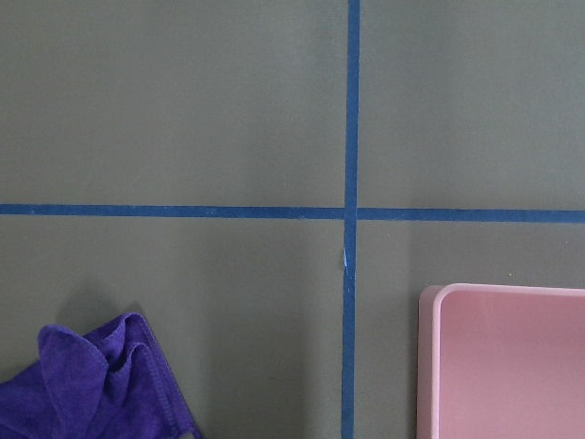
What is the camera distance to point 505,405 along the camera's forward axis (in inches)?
13.51

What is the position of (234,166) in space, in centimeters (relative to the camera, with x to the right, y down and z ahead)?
(-5.1, -4.6, 38.2)

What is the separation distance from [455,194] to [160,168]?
10.03 inches

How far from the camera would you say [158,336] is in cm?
38.2

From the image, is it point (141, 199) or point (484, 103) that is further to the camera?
point (141, 199)

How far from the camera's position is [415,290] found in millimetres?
359

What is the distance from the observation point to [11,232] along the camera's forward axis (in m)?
0.402

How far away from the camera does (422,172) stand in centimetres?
36.4

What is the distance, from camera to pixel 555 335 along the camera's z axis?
342mm

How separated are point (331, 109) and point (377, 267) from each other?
14.1cm

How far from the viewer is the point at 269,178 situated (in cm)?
37.8

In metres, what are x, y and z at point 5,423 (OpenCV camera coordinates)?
(-0.245, 0.174, 0.370)

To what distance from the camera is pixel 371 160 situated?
370mm

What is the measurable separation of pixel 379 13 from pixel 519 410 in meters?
0.345

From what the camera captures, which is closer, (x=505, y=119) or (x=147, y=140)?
(x=505, y=119)

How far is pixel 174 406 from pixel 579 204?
374 mm

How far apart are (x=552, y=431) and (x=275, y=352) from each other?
22.5cm

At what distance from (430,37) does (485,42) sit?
0.148 ft

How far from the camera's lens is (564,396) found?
33.9cm

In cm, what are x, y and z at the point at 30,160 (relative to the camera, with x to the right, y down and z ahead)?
(-24.3, -5.4, 40.4)

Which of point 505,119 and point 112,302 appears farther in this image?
point 112,302
